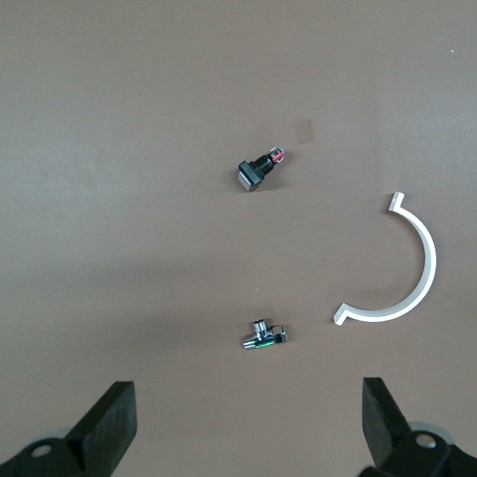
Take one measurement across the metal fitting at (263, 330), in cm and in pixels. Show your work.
True size ≈ 3.7 cm
Edge pixels: (262, 320), (265, 346)
Size in pixels = sqrt((265 - 262)^2 + (346 - 320)^2) = 26 px
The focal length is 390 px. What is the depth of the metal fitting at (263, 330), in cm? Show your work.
Depth = focal length * true size / size in pixels = 390 * 3.7 / 26 = 55.5 cm
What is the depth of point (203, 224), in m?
0.537
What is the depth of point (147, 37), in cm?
51.0
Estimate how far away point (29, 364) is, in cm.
57.5
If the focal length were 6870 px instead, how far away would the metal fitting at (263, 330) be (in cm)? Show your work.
Depth = focal length * true size / size in pixels = 6870 * 3.7 / 26 = 977.7 cm
